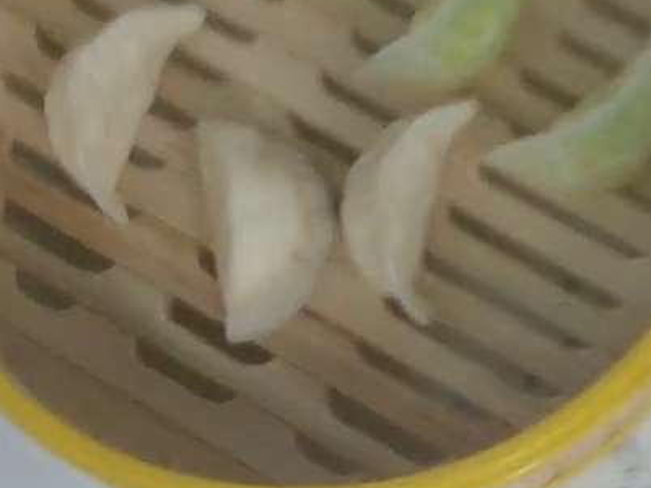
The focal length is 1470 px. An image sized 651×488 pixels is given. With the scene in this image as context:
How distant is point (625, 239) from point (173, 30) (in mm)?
133

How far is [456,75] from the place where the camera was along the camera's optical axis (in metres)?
0.381

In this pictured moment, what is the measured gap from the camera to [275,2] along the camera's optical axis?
1.347 feet

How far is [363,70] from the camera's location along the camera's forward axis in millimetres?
396

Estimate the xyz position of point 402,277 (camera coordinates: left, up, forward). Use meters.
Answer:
(-0.020, -0.009, 0.383)

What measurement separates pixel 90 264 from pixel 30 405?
5.4 cm

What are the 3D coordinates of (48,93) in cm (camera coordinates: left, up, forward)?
(7.1, 3.9, 40.0)

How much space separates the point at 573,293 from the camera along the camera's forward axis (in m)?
0.377

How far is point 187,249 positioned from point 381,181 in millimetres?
54

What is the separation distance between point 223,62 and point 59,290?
0.075 metres

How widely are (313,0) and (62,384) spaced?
12.1cm

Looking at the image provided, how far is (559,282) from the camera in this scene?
1.244 feet

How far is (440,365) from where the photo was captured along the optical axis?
0.379 meters

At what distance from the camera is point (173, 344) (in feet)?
1.285

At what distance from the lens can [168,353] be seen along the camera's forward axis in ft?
1.286

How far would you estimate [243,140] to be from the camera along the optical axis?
0.394 metres

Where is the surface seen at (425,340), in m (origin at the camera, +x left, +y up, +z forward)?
(-0.026, -0.025, 0.381)

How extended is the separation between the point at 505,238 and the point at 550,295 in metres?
0.020
